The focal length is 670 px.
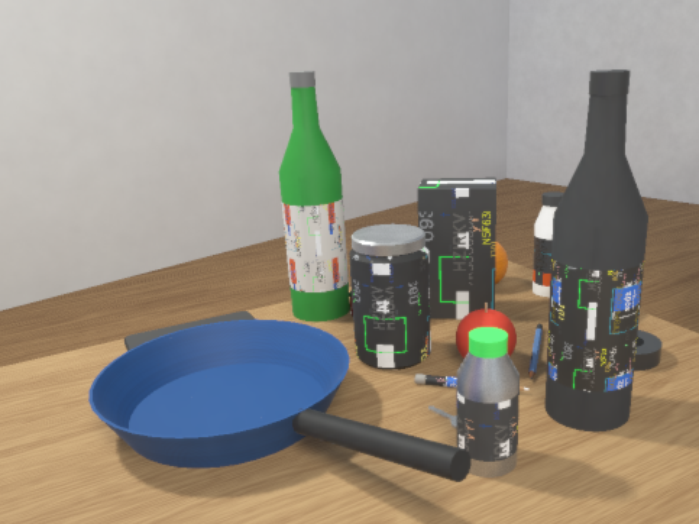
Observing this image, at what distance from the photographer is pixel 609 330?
0.55 m

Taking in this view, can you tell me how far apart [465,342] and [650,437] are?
201 millimetres

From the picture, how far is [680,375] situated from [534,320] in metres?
0.19

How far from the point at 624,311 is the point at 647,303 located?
7.055 ft

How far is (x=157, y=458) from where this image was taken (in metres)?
0.57

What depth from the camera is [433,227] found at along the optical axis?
0.80m

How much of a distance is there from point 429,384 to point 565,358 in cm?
15.4

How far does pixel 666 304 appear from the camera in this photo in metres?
2.47

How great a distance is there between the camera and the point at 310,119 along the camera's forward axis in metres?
0.80

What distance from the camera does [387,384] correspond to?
686 mm

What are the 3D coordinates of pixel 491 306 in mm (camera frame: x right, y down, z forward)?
(175, 54, 820)

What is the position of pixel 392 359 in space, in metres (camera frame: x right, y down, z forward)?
(0.046, 0.103, 0.705)

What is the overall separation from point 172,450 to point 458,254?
41.1cm

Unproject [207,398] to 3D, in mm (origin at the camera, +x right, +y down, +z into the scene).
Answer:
(-141, 137, 675)

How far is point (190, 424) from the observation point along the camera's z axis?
2.065 feet

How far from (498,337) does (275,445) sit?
8.35 inches

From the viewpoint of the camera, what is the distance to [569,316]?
0.56 m

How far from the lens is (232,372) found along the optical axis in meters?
0.73
